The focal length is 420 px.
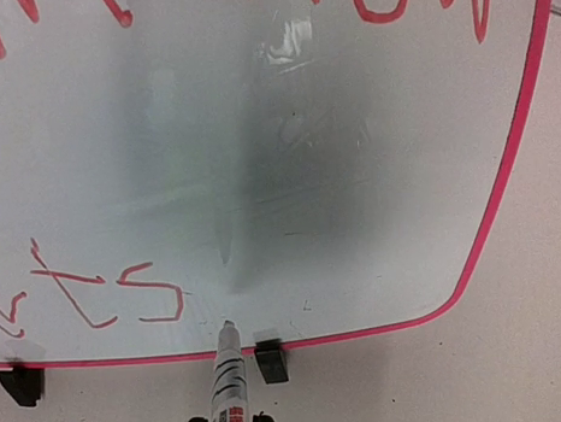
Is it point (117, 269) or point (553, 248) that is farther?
point (553, 248)

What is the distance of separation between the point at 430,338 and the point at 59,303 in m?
0.207

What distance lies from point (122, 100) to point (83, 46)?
0.019 m

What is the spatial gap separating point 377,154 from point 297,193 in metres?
0.030

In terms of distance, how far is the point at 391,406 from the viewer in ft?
0.719

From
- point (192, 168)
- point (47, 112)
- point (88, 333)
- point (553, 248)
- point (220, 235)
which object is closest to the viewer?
point (47, 112)

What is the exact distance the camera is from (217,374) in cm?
11.7

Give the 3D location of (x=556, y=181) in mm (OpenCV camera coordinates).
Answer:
(218, -24, 278)

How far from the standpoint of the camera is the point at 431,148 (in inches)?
5.29

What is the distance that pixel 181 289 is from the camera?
0.168m

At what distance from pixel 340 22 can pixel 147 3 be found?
1.96 inches

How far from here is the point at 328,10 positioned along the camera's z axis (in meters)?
0.099

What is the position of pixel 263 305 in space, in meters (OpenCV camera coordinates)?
(-0.008, 0.042, 0.183)

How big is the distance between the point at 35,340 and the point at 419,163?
203 mm

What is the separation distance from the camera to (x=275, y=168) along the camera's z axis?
13.2cm

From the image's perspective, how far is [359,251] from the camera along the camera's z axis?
0.166m

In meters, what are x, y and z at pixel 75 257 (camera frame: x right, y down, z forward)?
(-0.080, 0.018, 0.148)

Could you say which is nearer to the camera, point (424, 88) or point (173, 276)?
point (424, 88)

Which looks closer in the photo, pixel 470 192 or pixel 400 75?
pixel 400 75

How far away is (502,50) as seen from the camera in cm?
11.2

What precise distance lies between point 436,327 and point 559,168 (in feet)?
0.561

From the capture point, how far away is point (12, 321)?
0.568 feet

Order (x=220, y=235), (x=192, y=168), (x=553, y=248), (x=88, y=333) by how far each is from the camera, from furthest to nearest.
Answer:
(x=553, y=248), (x=88, y=333), (x=220, y=235), (x=192, y=168)
